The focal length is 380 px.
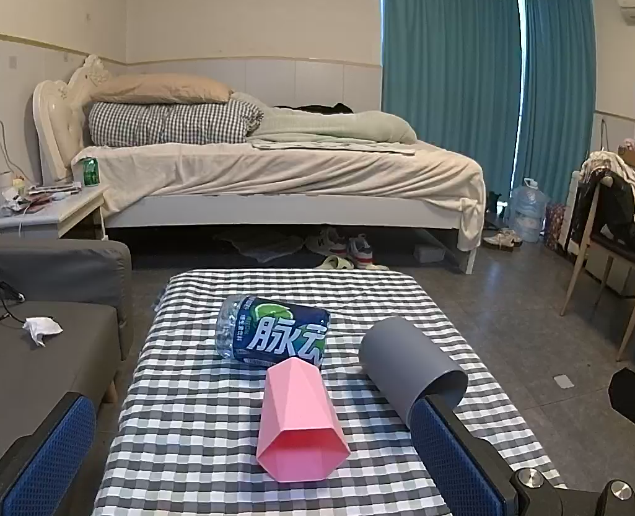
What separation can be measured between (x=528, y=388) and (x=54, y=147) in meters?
2.13

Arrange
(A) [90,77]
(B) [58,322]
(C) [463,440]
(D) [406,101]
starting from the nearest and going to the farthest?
1. (C) [463,440]
2. (B) [58,322]
3. (A) [90,77]
4. (D) [406,101]

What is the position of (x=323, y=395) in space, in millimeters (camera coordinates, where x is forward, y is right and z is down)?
(286, 7, 107)

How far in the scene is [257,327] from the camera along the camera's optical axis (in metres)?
0.36

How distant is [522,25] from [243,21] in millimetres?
2857

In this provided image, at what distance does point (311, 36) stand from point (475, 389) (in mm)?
3154

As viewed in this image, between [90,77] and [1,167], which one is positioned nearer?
[1,167]

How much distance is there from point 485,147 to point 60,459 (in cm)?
400.2

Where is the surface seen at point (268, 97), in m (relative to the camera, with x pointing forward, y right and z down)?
(2.914, -0.359, -1.318)

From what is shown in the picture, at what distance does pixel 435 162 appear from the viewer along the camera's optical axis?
5.735 ft

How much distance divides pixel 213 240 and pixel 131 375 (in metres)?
1.15

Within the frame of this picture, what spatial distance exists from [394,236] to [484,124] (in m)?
2.01

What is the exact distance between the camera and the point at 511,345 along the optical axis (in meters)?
1.38

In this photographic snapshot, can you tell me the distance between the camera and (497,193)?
363.8cm

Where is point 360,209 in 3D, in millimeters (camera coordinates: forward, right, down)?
(1727, 197, -222)

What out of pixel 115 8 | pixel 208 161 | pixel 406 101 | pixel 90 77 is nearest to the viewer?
pixel 208 161

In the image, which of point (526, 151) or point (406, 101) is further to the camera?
point (526, 151)

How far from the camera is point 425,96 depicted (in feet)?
10.44

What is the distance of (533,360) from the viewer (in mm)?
1285

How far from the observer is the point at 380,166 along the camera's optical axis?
5.603ft

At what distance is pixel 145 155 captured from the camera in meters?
1.50

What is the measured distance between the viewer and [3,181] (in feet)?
3.22

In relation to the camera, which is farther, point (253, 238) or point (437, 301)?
point (253, 238)
